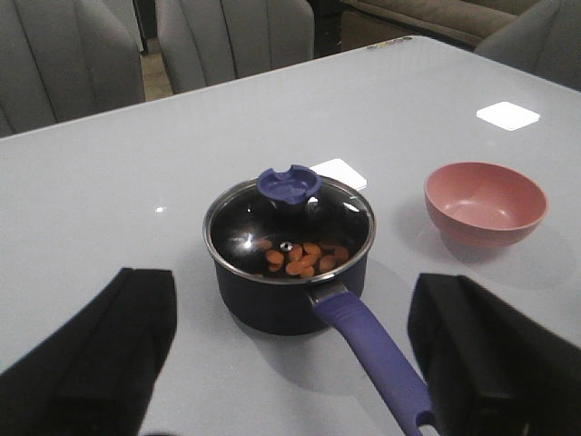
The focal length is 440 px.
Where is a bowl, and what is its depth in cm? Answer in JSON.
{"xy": [481, 203], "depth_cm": 56.6}
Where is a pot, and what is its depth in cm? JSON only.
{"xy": [289, 235], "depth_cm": 42.8}
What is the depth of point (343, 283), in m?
0.395
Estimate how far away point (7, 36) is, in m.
1.119
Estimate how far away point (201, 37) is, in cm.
129.6
